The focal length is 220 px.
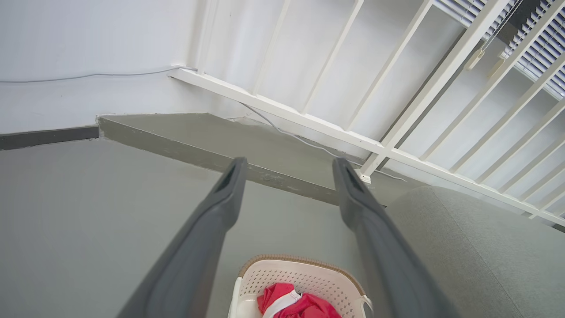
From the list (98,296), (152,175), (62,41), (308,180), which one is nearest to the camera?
(98,296)

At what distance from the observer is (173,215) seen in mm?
574

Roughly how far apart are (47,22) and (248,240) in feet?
2.28

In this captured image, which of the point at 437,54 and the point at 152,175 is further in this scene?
the point at 437,54

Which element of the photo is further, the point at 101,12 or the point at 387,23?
the point at 387,23

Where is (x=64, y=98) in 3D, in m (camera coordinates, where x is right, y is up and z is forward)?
(-0.574, 0.142, 0.541)

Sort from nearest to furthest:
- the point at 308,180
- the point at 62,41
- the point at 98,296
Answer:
1. the point at 98,296
2. the point at 62,41
3. the point at 308,180

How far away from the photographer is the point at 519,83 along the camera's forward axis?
2.862 feet

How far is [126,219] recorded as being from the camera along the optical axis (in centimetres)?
51.8

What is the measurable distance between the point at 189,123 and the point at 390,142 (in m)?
0.79

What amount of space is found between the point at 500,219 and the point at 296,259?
1.780ft

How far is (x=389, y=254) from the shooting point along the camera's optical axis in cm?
6.3

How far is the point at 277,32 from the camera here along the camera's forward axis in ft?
2.09

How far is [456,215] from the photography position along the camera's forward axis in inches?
20.23

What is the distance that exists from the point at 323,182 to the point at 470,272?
0.49 meters

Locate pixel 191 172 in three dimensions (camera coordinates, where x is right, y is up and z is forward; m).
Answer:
(-0.298, -0.065, 0.715)

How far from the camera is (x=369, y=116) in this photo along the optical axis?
1082 millimetres

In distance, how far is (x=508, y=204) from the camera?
41.49 inches

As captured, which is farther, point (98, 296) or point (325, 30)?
point (325, 30)

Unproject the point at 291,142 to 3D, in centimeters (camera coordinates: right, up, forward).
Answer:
(4.4, 4.6, 98.6)

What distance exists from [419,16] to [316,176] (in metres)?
0.61

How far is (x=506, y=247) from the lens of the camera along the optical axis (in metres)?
0.44

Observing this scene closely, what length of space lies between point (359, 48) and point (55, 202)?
1105 mm
